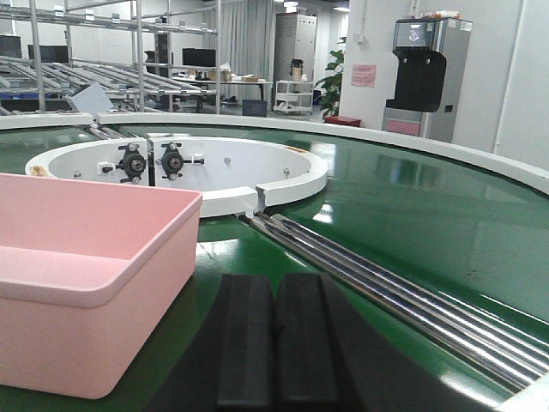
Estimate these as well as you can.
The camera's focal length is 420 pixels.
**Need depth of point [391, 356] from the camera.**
about 8 cm

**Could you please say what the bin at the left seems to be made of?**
The bin seems to be made of smooth plastic.

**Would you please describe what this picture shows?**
The picture shows a pink bin and some long metal rods on a glossy green surface, with a round white-rimmed structure behind them and a workshop-like room with racks, desks and a tall machine in the background.

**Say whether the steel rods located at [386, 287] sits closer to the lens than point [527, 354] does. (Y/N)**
N

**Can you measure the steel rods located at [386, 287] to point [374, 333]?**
about 45 cm

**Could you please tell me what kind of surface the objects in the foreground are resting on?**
They are resting on a shiny, dark green surface.

